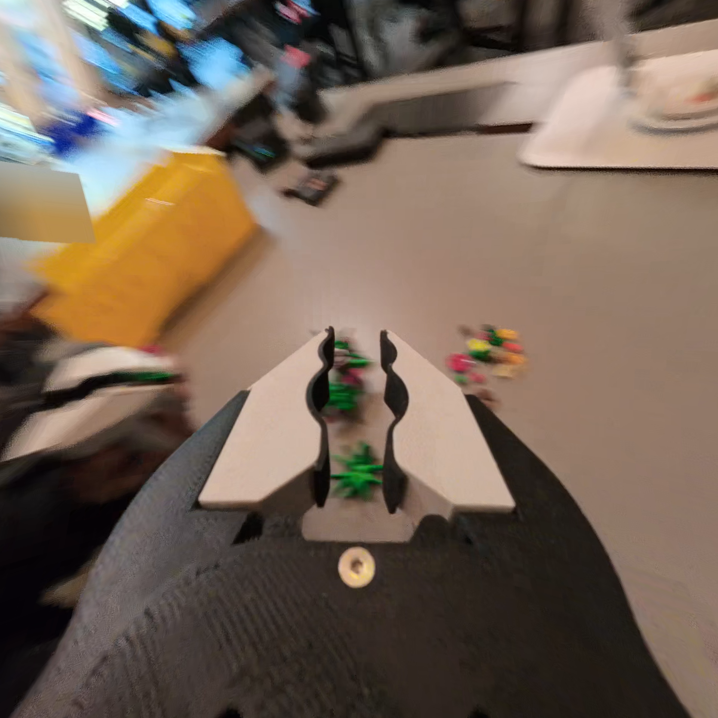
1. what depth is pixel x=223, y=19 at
It's about 1945 millimetres away.
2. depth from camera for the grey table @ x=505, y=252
I'd estimate 262 millimetres.
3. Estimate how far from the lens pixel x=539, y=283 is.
Depth: 236 millimetres.
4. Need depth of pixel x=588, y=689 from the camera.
Somewhere near 38 millimetres.
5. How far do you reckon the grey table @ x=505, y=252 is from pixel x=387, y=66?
I get 3093 millimetres.
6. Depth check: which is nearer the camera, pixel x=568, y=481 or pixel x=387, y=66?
Pixel x=568, y=481, by the look of it.
